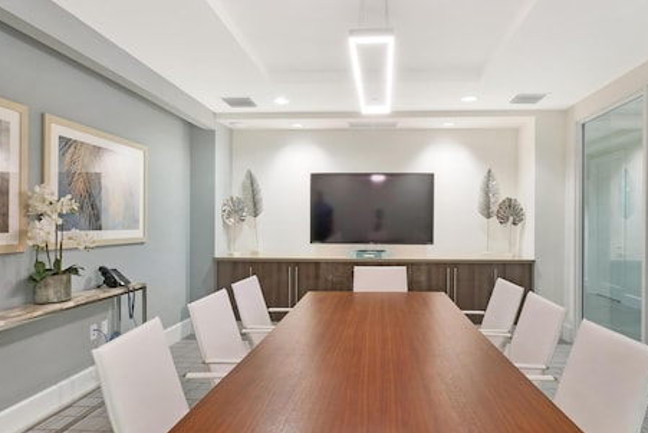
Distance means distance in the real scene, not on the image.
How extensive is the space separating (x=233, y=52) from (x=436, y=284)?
3.15 meters

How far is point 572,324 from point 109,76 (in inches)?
194

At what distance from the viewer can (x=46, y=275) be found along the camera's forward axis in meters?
2.89

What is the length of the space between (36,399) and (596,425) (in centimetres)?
324

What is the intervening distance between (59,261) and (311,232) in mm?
3153

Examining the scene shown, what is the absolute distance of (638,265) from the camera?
11.5ft

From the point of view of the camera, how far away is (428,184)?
550 centimetres

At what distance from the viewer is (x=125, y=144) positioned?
4.02m

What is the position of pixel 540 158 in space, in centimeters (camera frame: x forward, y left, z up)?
(488, -247, 65)

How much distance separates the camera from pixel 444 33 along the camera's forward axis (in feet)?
11.3

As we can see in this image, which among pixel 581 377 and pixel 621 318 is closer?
pixel 581 377

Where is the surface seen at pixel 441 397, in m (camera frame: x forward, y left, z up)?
(1.33, -0.37, -0.57)

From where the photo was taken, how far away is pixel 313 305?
2921mm

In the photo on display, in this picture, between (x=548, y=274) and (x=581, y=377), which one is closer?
(x=581, y=377)

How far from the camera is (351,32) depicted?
2.15 meters

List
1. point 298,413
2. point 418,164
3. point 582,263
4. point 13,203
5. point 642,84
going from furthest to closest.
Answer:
point 418,164
point 582,263
point 642,84
point 13,203
point 298,413

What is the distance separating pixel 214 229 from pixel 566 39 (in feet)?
13.1

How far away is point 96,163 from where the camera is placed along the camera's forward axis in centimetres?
365

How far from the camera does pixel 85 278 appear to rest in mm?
3494

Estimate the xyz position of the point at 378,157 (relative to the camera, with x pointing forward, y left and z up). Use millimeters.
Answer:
(5679, -718, 744)

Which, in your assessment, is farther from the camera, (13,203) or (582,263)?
(582,263)

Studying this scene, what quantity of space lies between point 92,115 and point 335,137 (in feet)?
9.47

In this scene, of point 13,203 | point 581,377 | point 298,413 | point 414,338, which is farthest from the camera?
point 13,203
